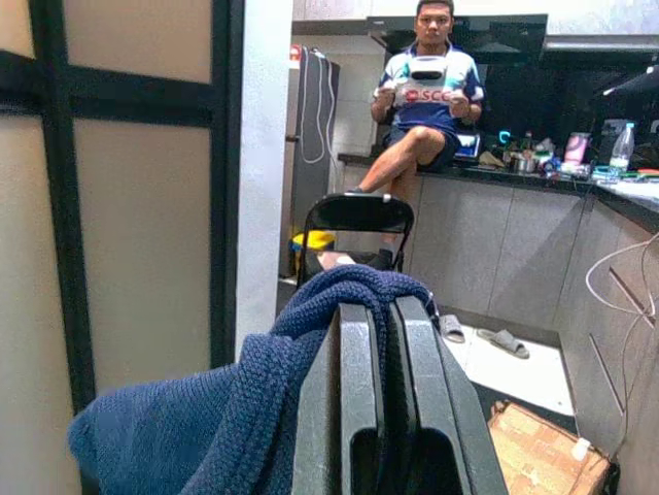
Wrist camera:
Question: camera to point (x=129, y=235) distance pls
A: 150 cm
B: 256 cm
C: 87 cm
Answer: C

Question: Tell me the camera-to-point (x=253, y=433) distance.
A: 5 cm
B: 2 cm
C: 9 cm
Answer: C

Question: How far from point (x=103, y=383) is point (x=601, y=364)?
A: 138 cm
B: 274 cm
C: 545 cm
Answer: A

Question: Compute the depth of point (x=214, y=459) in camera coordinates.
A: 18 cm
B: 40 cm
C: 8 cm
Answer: C

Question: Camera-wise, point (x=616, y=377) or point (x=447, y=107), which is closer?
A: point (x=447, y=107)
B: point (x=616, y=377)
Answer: B

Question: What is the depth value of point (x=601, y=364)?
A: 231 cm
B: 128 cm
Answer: B

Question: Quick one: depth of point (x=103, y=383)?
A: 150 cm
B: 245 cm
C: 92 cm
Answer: C

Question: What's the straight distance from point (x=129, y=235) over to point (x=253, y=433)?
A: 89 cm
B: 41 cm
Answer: A

